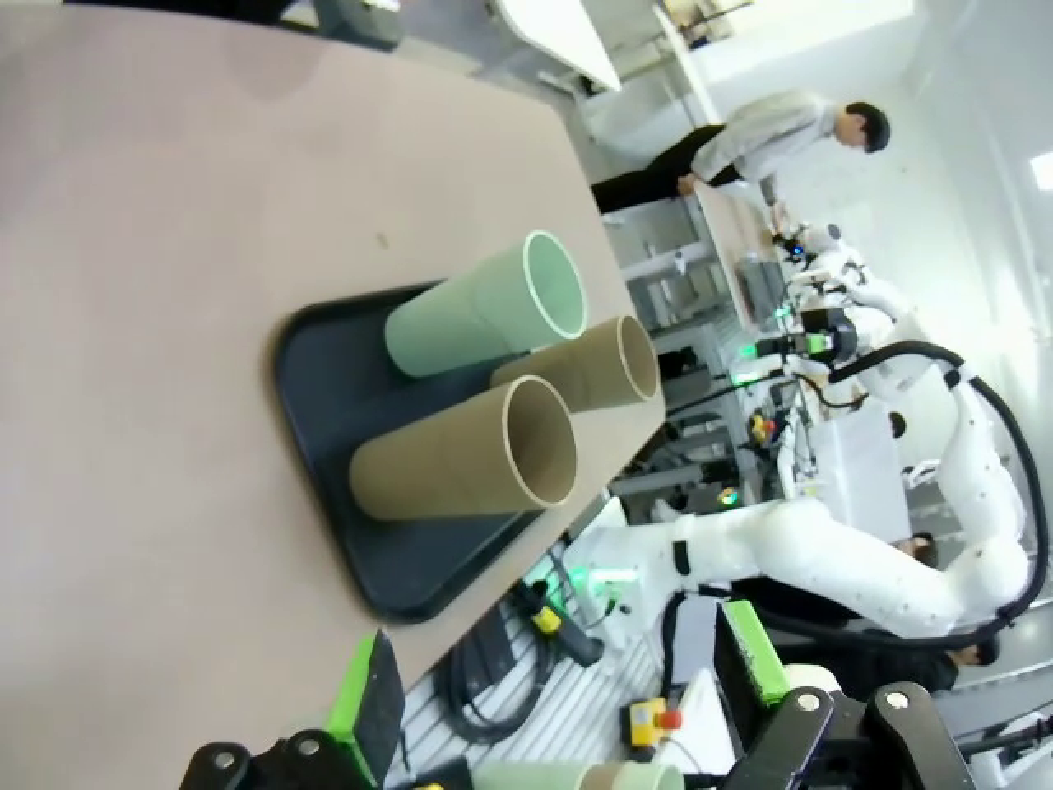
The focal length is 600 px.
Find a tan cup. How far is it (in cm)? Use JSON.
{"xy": [496, 453], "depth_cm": 35.0}
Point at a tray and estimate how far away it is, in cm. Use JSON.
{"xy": [346, 394], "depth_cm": 45.7}
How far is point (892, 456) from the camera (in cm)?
203.7
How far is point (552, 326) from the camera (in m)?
0.43
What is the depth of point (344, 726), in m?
0.09
